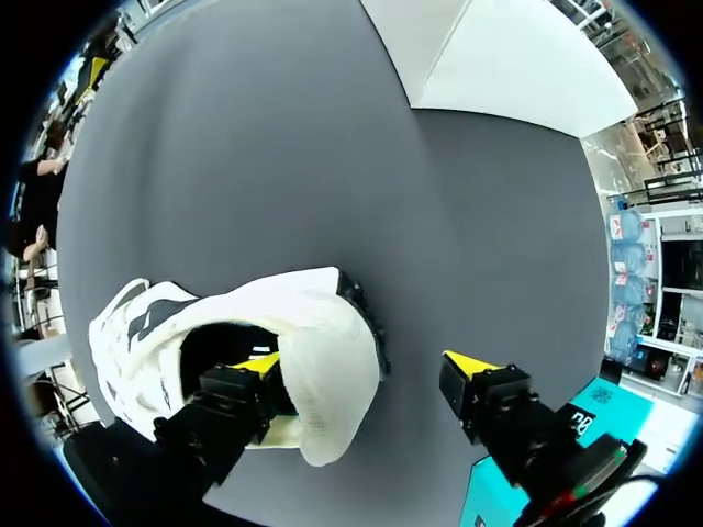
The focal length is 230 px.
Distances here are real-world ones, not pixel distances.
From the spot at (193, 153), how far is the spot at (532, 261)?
35cm
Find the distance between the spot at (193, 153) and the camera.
15cm
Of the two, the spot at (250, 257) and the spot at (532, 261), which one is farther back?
the spot at (532, 261)
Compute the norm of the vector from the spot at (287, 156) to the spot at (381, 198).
8cm
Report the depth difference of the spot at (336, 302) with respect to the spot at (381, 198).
-7cm
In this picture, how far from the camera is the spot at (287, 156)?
16cm
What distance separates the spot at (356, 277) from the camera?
17cm
